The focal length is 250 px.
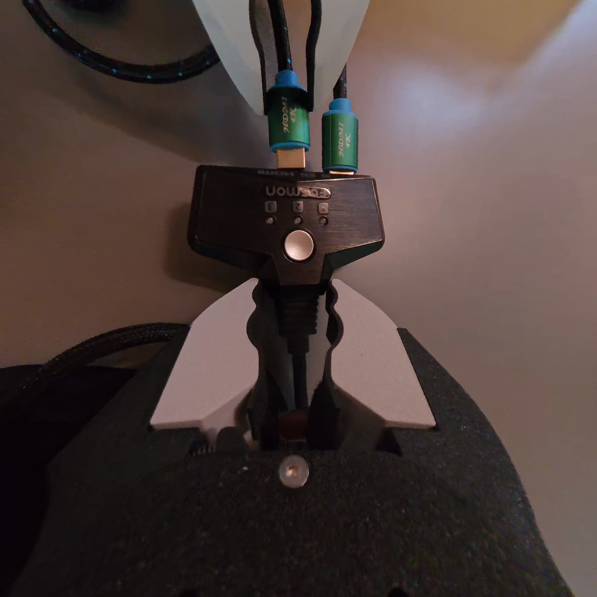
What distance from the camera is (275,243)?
0.119 meters

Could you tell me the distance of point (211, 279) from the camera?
142 millimetres

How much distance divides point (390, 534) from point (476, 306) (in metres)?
0.187

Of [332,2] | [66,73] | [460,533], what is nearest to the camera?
[460,533]

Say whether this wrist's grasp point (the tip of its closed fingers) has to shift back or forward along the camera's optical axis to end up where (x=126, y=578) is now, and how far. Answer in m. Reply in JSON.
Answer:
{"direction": "back", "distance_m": 0.107}

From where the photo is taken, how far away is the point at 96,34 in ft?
0.423

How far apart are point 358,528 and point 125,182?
168mm

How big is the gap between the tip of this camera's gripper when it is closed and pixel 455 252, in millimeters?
123

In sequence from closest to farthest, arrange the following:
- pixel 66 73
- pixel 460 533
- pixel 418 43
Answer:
1. pixel 460 533
2. pixel 66 73
3. pixel 418 43

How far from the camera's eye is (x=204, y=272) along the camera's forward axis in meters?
0.141

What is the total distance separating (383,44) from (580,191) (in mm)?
201

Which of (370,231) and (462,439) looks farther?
(370,231)

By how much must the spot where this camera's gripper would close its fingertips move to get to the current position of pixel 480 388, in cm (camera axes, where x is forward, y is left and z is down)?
(4.0, -13.6, 7.4)

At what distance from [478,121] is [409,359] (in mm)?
209

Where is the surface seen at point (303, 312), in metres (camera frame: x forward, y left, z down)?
(0.128, -0.002, 0.007)

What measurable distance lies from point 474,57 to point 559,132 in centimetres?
9.5

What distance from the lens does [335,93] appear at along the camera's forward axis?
0.425 ft

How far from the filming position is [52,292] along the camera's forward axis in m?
0.124

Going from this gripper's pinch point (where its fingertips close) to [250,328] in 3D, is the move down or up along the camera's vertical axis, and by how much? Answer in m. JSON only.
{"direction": "down", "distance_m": 0.020}

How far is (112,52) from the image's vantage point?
13.1cm

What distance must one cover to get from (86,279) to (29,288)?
2.4 centimetres

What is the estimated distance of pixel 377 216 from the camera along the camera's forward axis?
133 mm

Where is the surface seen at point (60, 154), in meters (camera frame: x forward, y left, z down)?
(0.125, 0.119, -0.072)

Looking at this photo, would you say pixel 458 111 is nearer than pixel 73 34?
No

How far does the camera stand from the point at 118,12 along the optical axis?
0.431ft

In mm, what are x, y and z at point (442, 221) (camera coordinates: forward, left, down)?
(178, -102, -55)

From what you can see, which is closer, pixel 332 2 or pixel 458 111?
pixel 332 2
